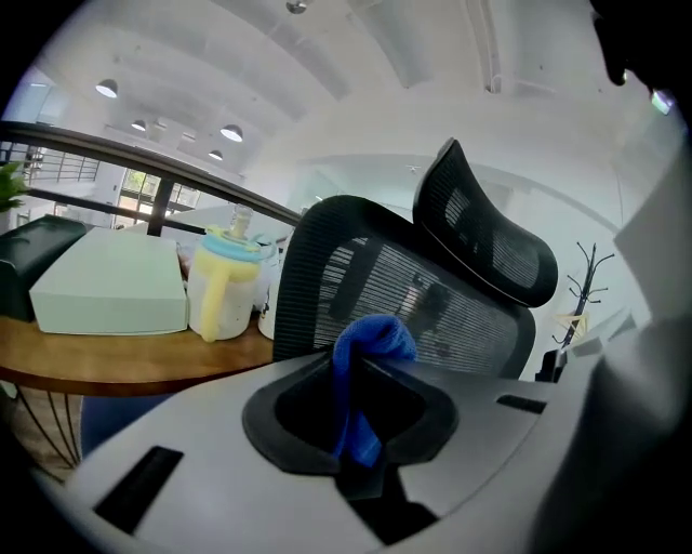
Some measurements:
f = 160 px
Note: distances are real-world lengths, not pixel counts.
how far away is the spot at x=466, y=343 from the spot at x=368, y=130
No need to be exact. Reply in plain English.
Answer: The 3D distance between the spot at x=368, y=130 and the spot at x=466, y=343 comes to 104 in.
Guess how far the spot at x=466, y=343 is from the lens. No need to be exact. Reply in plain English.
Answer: The range from the camera to the spot at x=466, y=343 is 7 in.
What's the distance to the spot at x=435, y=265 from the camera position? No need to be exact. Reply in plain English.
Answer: The spot at x=435, y=265 has a depth from the camera of 7 in.
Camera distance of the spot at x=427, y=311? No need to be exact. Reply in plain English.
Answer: The distance from the camera to the spot at x=427, y=311 comes out to 7 in.
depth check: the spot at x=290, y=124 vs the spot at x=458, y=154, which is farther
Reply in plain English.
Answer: Seen from the camera, of the spot at x=290, y=124 and the spot at x=458, y=154 the further one is the spot at x=290, y=124.
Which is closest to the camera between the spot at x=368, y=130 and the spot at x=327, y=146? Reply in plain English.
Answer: Of the spot at x=368, y=130 and the spot at x=327, y=146, the one in front from the camera's view is the spot at x=368, y=130.
